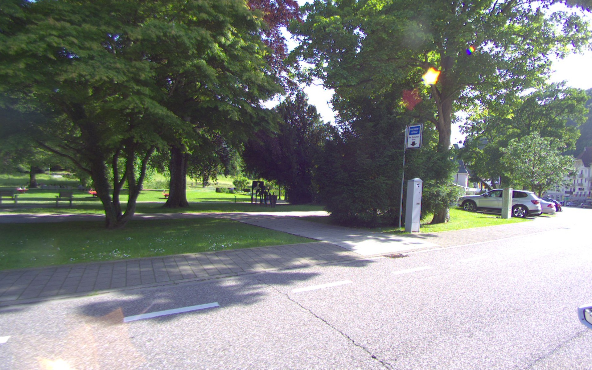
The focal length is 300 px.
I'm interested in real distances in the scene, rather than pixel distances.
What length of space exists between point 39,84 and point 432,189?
11552 millimetres

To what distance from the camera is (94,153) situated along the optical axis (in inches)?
362

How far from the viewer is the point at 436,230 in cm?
1041

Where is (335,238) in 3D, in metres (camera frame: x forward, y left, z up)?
(8.10, -1.01, -1.30)

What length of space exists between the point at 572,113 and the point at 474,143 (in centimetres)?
1638

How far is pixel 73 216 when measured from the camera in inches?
499

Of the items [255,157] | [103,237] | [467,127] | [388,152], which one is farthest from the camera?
[467,127]

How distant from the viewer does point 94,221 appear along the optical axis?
449 inches

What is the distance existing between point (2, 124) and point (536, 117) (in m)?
61.1

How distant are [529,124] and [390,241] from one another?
54055 millimetres

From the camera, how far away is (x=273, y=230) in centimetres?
964

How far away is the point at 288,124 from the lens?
3403cm

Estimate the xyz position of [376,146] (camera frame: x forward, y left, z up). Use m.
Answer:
(11.14, -2.86, 1.43)

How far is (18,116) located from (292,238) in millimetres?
6780

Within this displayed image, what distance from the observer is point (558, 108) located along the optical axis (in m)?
44.2

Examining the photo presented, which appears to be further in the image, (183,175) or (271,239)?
(183,175)

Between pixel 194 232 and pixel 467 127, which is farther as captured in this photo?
pixel 467 127

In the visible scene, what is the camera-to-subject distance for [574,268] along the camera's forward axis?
19.9 ft

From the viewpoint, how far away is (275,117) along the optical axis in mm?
10248

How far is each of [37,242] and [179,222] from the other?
4936mm

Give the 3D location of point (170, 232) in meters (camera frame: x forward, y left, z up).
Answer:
(8.74, 3.66, -1.23)

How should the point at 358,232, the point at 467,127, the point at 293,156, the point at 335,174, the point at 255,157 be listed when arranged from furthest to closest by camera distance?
the point at 467,127
the point at 255,157
the point at 293,156
the point at 335,174
the point at 358,232

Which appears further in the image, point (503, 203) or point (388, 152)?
point (503, 203)
